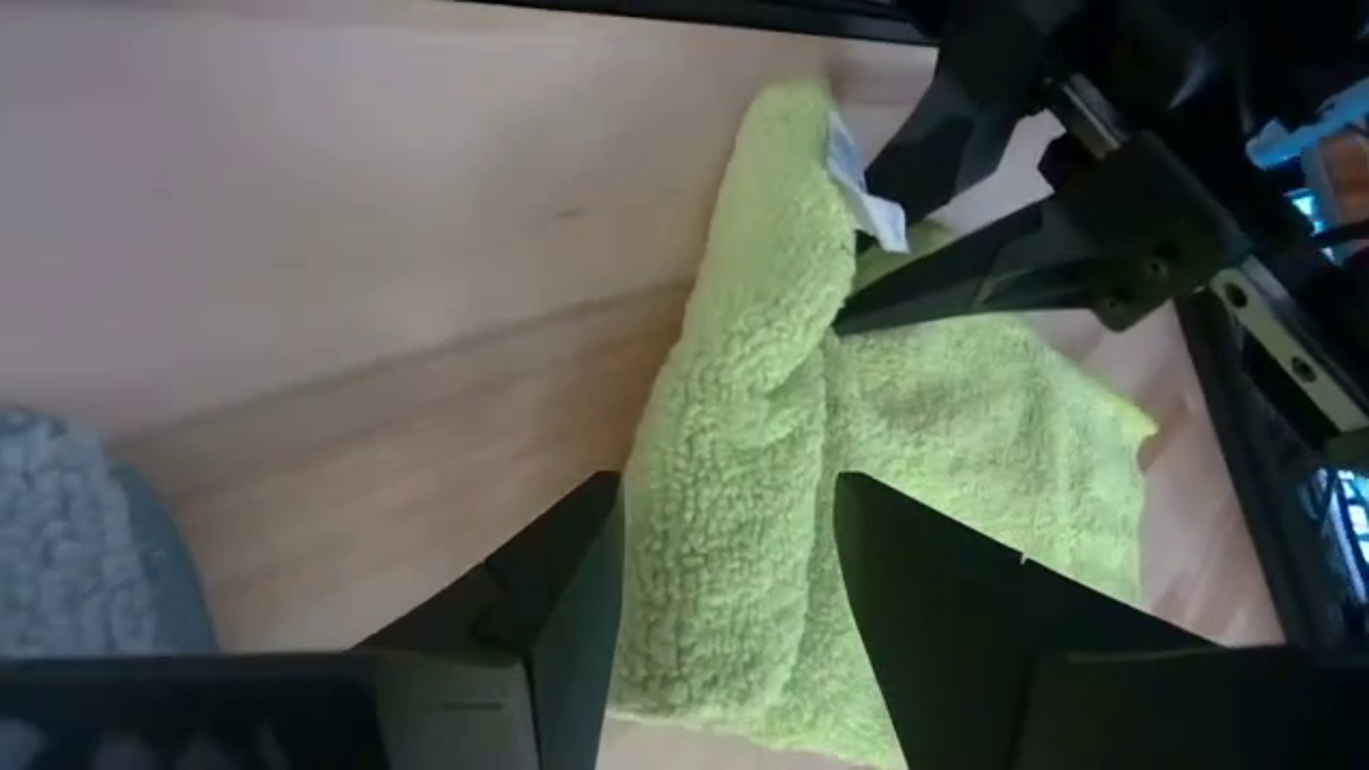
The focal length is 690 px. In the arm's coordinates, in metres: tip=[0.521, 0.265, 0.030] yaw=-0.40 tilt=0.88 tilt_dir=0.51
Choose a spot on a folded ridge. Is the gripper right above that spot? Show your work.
Folded ridge: pixel (747, 428)
Going straight down, the gripper lands at: (664, 515)
Offset right in the image: about 0.016 m
Offset up in the image: about 0.018 m
Image right, in the arm's axes = (cos(yaw), sin(yaw)) = (cos(-0.40), sin(-0.40)) = (0.921, -0.389)
Image up, in the arm's axes = (-sin(yaw), cos(yaw)) = (0.389, 0.921)
Move = offset right * image right + offset up * image up = 0.016 * (0.921, -0.389) + 0.018 * (0.389, 0.921) = (0.022, 0.010) m
Target = tip + move = (0.521, 0.265) + (0.022, 0.010) = (0.543, 0.275) m
Length of the move = sqrt(0.022^2 + 0.010^2) = 0.024 m
Lined up (within 0.02 m)? 0.024 >= 0.02, so no
